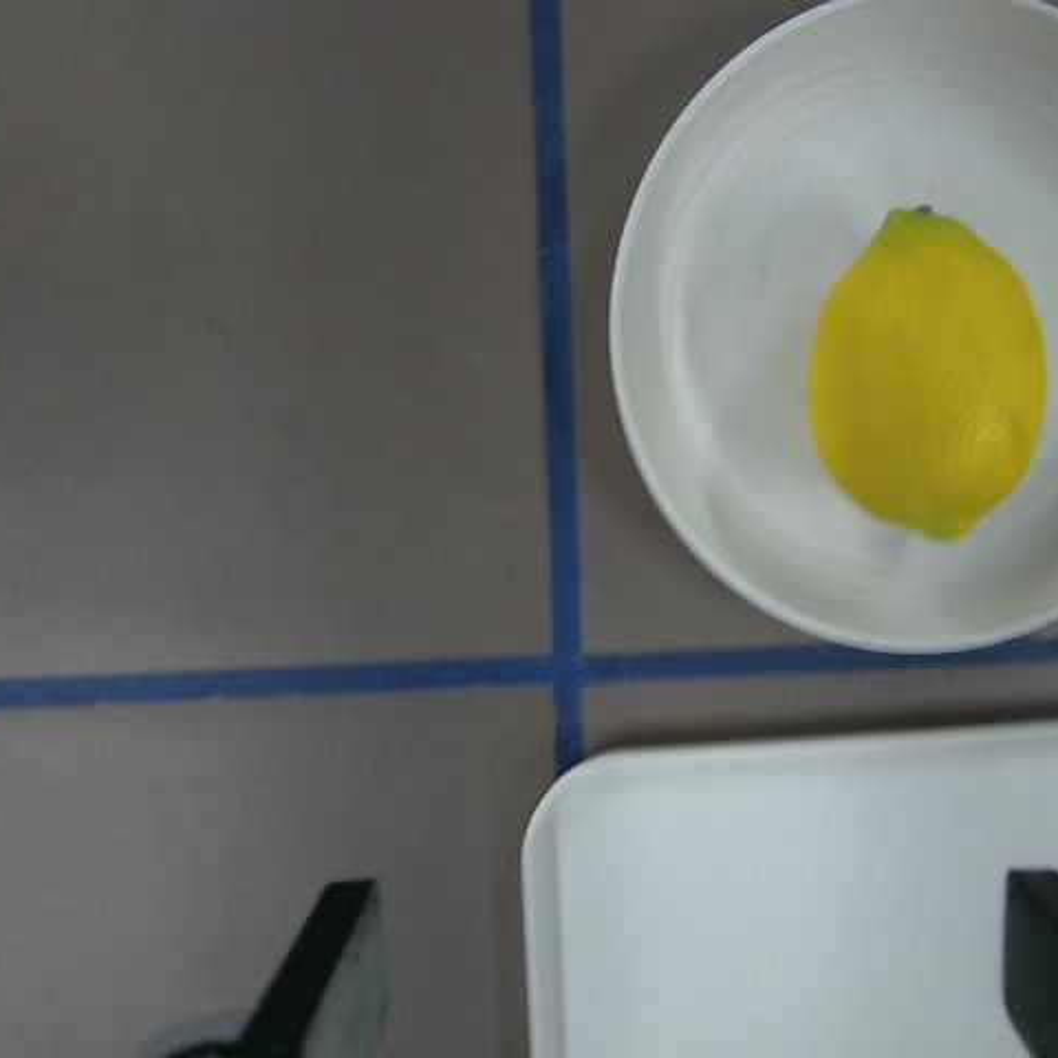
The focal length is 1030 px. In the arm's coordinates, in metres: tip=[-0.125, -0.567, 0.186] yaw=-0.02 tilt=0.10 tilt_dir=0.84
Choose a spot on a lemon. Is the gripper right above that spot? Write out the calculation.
Lemon: at (926, 386)
Spot straight below the gripper: (612, 683)
Offset right in the image ~ 0.083 m
Offset up in the image ~ 0.091 m
Image right, in the arm's axes = (cos(yaw), sin(yaw)) = (cos(-0.02), sin(-0.02)) = (1.000, -0.020)
Image up, in the arm's axes = (-sin(yaw), cos(yaw)) = (0.020, 1.000)
Move = offset right * image right + offset up * image up = 0.083 * (1.000, -0.020) + 0.091 * (0.020, 1.000) = (0.085, 0.089) m
Goal = tip + move = (-0.125, -0.567) + (0.085, 0.089) = (-0.040, -0.478) m
Distance to move = sqrt(0.085**2 + 0.089**2) = 0.123 m
Lined up (within 0.02 m)? 0.123 >= 0.02, so no
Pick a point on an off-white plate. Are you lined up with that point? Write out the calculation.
Off-white plate: at (990, 111)
Spot straight below the gripper: (612, 683)
Offset right in the image ~ 0.123 m
Offset up in the image ~ 0.183 m
Image right, in the arm's axes = (cos(yaw), sin(yaw)) = (cos(-0.02), sin(-0.02)) = (1.000, -0.020)
Image up, in the arm's axes = (-sin(yaw), cos(yaw)) = (0.020, 1.000)
Move = offset right * image right + offset up * image up = 0.123 * (1.000, -0.020) + 0.183 * (0.020, 1.000) = (0.127, 0.181) m
Goal = tip + move = (-0.125, -0.567) + (0.127, 0.181) = (0.002, -0.386) m
Distance to move = sqrt(0.127**2 + 0.181**2) = 0.221 m
Lined up (within 0.02 m)? 0.221 >= 0.02, so no
